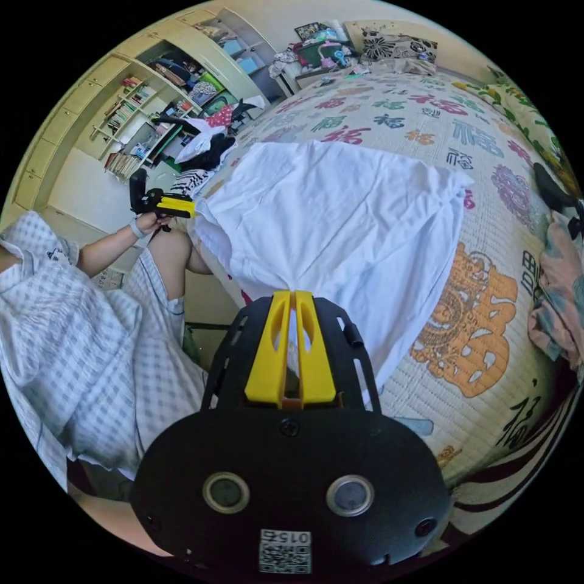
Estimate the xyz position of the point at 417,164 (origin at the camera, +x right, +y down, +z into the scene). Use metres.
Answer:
(0.201, -0.213, 0.181)

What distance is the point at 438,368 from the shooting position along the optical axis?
0.131 metres

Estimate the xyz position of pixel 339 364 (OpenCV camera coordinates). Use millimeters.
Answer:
(20, 30, 70)

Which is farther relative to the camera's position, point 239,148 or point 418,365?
point 239,148

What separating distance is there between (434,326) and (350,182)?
0.240 metres

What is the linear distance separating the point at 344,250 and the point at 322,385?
0.568ft

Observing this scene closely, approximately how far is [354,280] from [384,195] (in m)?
0.137

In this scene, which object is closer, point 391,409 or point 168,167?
point 391,409

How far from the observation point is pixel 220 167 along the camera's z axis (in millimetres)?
531

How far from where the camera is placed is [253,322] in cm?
9.1

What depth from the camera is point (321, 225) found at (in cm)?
23.3

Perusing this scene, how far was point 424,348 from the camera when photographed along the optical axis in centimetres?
14.5

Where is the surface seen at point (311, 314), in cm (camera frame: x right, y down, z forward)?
(1.1, 1.0, 9.6)

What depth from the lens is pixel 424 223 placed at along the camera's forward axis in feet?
0.518

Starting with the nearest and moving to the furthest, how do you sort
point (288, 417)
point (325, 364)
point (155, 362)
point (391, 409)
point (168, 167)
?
point (288, 417) → point (325, 364) → point (391, 409) → point (155, 362) → point (168, 167)

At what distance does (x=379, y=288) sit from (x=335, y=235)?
0.303ft

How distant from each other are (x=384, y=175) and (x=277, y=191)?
0.197 meters

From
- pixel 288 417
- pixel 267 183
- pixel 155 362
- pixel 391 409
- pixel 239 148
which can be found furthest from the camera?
pixel 239 148

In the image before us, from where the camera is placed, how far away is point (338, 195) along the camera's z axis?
0.771ft

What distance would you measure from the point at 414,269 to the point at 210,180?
0.723m

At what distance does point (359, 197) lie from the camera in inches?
8.49

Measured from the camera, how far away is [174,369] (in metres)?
0.217

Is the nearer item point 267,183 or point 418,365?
point 418,365
